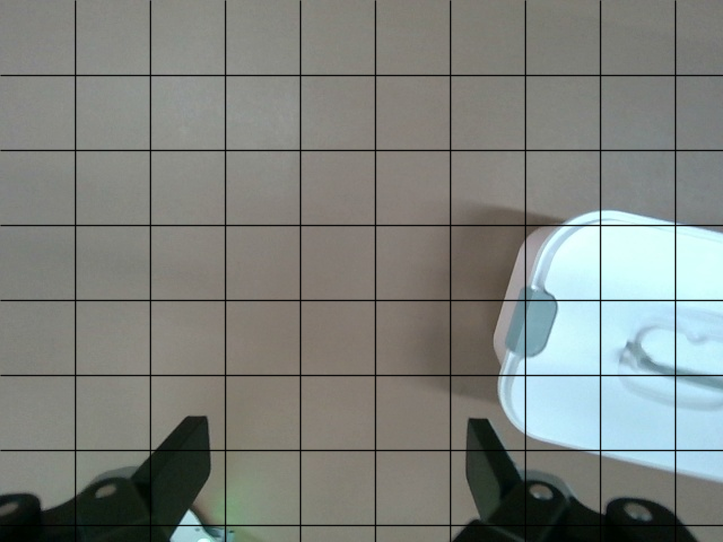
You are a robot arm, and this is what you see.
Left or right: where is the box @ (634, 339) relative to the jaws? right
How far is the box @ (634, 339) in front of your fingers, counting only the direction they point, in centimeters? 25.3
